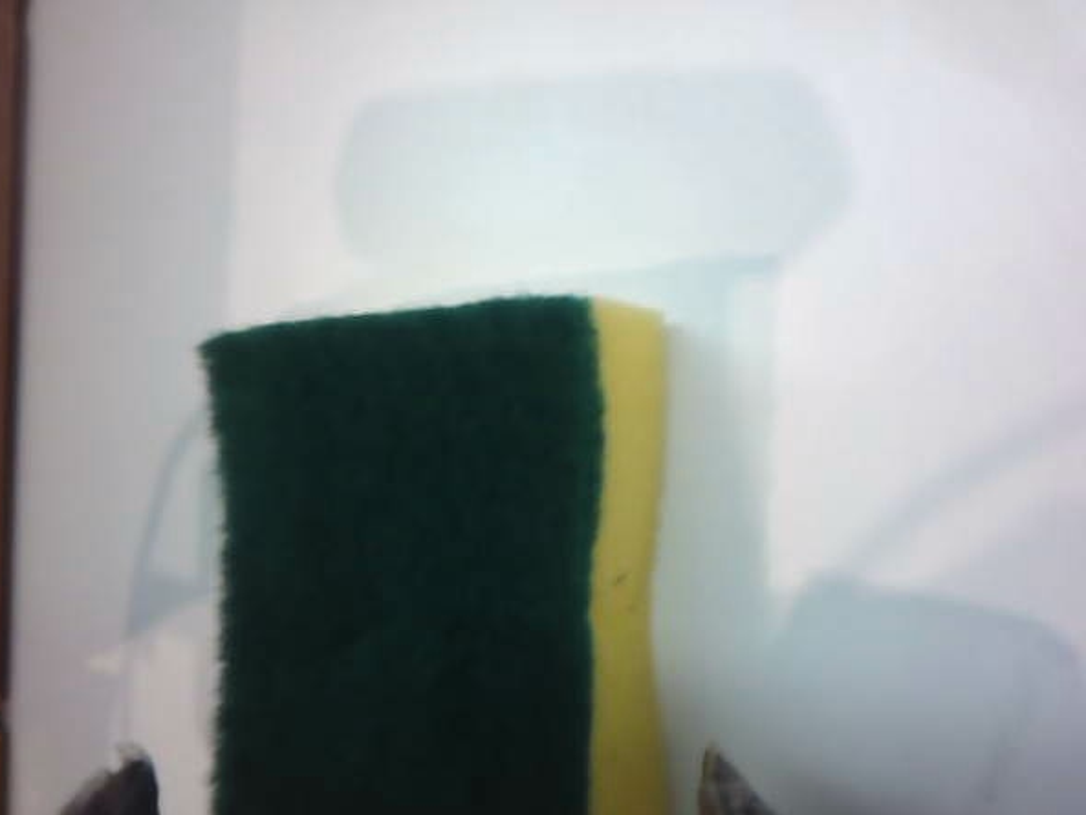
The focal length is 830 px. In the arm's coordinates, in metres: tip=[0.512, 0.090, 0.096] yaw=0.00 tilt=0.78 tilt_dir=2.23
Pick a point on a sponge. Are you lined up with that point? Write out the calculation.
Sponge: at (407, 588)
Going straight down, the gripper lands at: (514, 721)
Gap right in the picture ≈ -0.018 m
Gap up in the picture ≈ 0.016 m
Picture right, in the arm's axes = (cos(yaw), sin(yaw)) = (cos(0.00), sin(0.00)) = (1.000, 0.000)
Picture up, in the arm's axes = (-sin(yaw), cos(yaw)) = (0.000, 1.000)
Move = gap right × picture right + gap up × picture up = -0.018 × (1.000, 0.000) + 0.016 × (0.000, 1.000) = (-0.018, 0.016) m
Goal = tip + move = (0.512, 0.090) + (-0.018, 0.016) = (0.494, 0.106) m
Length of the move = √((-0.018)² + 0.016²) = 0.024 m
Lined up (within 0.02 m)? 0.024 ≥ 0.02, so no
